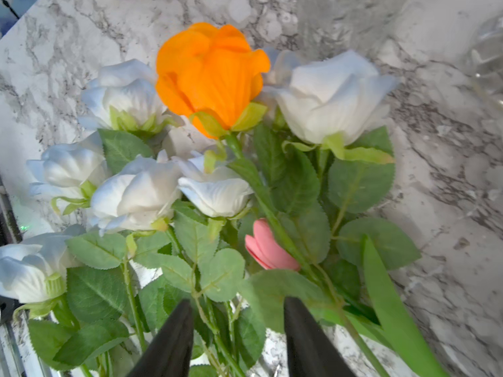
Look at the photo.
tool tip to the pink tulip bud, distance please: approx. 5.9 cm
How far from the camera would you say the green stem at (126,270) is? approx. 20.8 cm
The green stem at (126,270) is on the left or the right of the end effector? left
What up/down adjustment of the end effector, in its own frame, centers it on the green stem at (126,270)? 7.0 cm down
